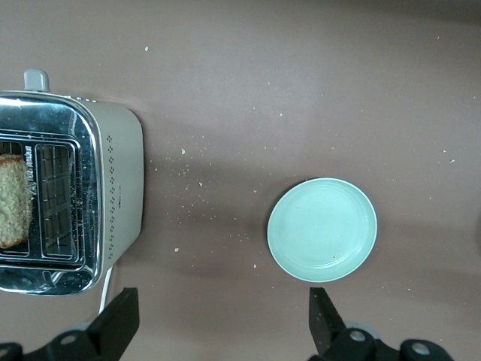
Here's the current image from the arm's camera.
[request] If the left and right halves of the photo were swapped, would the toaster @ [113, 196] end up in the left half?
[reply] no
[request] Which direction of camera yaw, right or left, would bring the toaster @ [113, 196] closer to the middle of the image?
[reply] left
